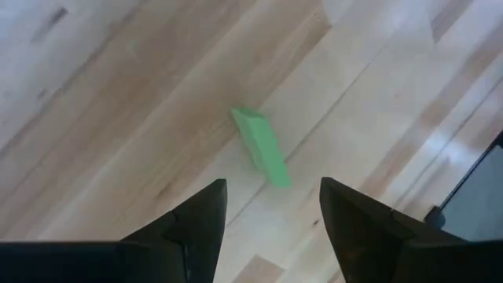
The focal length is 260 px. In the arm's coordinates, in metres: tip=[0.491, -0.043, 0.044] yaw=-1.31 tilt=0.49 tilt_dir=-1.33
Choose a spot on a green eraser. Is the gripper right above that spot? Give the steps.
Green eraser: at (255, 130)
Going straight down, the gripper lands at: (228, 148)
Error right in the image ~ 0.010 m
Error up in the image ~ 0.015 m
Image right, in the arm's axes = (cos(yaw), sin(yaw)) = (cos(-1.31), sin(-1.31)) = (0.258, -0.966)
Image up, in the arm's axes = (-sin(yaw), cos(yaw)) = (0.966, 0.258)
Move = error right * image right + error up * image up = 0.010 * (0.258, -0.966) + 0.015 * (0.966, 0.258) = (0.017, -0.006) m
Goal = tip + move = (0.491, -0.043) + (0.017, -0.006) = (0.508, -0.049) m
Length of the move = sqrt(0.017**2 + (-0.006)**2) = 0.018 m
Lined up (within 0.02 m)? 0.018 < 0.02, so yes
